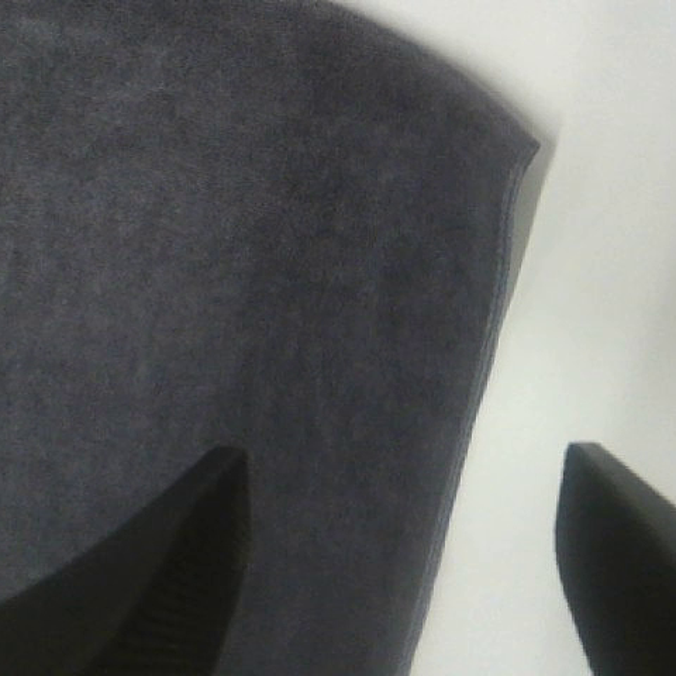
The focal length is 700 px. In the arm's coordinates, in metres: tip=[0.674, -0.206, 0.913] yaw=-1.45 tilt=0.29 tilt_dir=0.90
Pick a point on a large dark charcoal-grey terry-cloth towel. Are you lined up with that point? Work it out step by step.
Large dark charcoal-grey terry-cloth towel: pixel (228, 211)
Spot straight below the gripper: (474, 327)
Offset right in the image ≈ -0.101 m
Offset up in the image ≈ 0.044 m
Image right, in the arm's axes = (cos(yaw), sin(yaw)) = (cos(-1.45), sin(-1.45)) = (0.121, -0.993)
Image up, in the arm's axes = (-sin(yaw), cos(yaw)) = (0.993, 0.121)
Move = offset right × image right + offset up × image up = -0.101 × (0.121, -0.993) + 0.044 × (0.993, 0.121) = (0.031, 0.106) m
Target = tip + move = (0.674, -0.206) + (0.031, 0.106) = (0.705, -0.100) m
Distance to move = √(0.031² + 0.106²) = 0.110 m
Lined up (within 0.02 m)? 0.110 ≥ 0.02, so no
